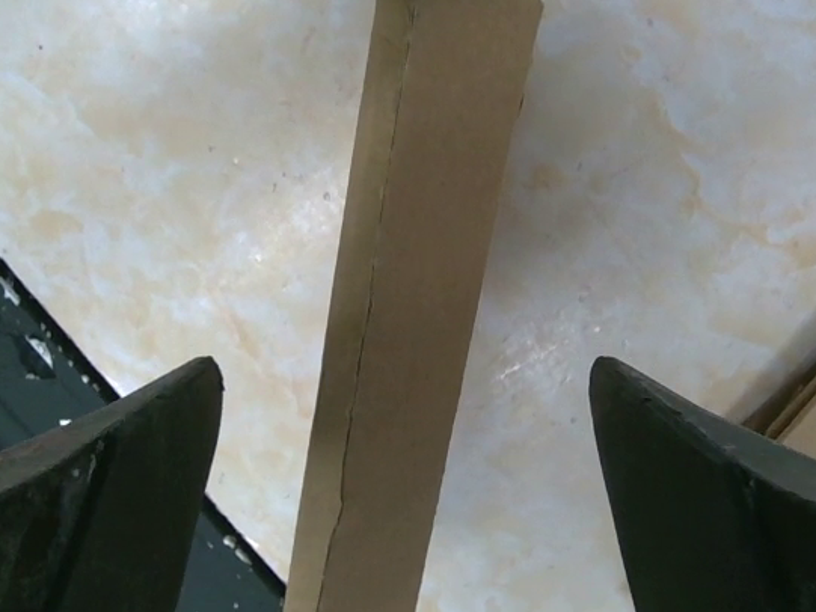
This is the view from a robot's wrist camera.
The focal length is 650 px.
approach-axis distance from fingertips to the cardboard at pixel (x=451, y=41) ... 0.026 m
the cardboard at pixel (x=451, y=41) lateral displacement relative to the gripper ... right 0.009 m
